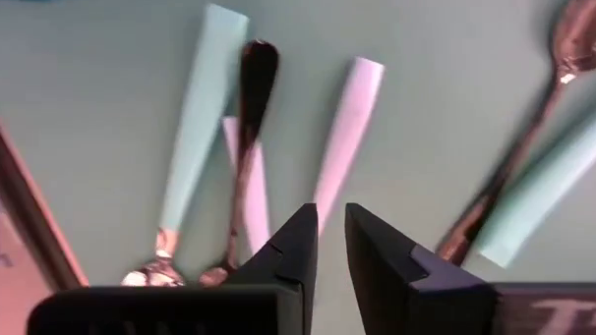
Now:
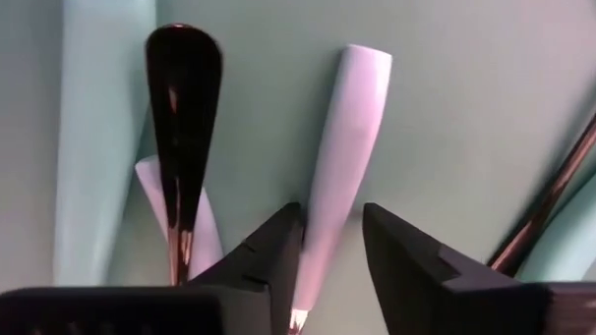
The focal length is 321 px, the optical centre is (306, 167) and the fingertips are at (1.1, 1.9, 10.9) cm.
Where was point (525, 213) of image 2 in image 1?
[484, 190]
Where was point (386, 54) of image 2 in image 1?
[381, 64]
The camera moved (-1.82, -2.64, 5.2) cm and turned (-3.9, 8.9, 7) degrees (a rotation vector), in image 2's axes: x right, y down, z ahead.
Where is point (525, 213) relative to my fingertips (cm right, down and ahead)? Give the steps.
In image 1: (484, 190)
Lens distortion: small
With the camera's turn undone = (484, 190) rotated by (3.9, -8.9, -7) degrees = (424, 150)
Disparity in x = 424 − 525 = -101 px
Pixels from centre = 424 − 306 = 118 px
Depth = (focal length × move right − pixels from centre × move ahead) ÷ disparity = (321 × (-1.82) − 118 × 5.2) ÷ (-101) = (-584.22 − 613.6) ÷ (-101) = -1197.82 ÷ (-101) = 11.9 cm
Right of the camera = (x − centre x) × depth ÷ focal length = (525 − 306) × 11.9 ÷ 321 = 8.1 cm
Down from the camera = (y − centre y) × depth ÷ focal length = (213 − 167) × 11.9 ÷ 321 = 1.7 cm
From the fingertips = (right, down, depth) − fingertips = (8.1, 1.7, 11.9) − (1.1, 1.9, 10.9) = (7.0, -0.2, 1.0) cm
Between the fingers? no
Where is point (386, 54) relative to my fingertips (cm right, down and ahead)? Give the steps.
In image 1: (381, 64)
Lens distortion: small
With the camera's turn undone = (381, 64) rotated by (3.9, -8.9, -7) degrees = (317, 36)
Disparity in x = 317 − 386 = -69 px
Pixels from centre = 317 − 306 = 11 px
Depth = (focal length × move right − pixels from centre × move ahead) ÷ disparity = (321 × (-1.82) − 11 × 5.2) ÷ (-69) = (-584.22 − 57.2) ÷ (-69) = -641.42 ÷ (-69) = 9.3 cm
Right of the camera = (x − centre x) × depth ÷ focal length = (386 − 306) × 9.3 ÷ 321 = 2.3 cm
Down from the camera = (y − centre y) × depth ÷ focal length = (54 − 167) × 9.3 ÷ 321 = -3.3 cm
From the fingertips = (right, down, depth) − fingertips = (2.3, -3.3, 9.3) − (1.1, 1.9, 10.9) = (1.2, -5.2, -1.6) cm
Between the fingers? no
